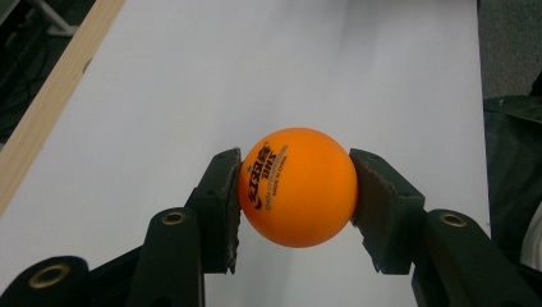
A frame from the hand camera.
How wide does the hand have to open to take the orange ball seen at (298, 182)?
The orange ball seen at (298, 182): about 3.4 cm.

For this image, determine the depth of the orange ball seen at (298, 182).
The orange ball seen at (298, 182) sits about 7.1 cm away.

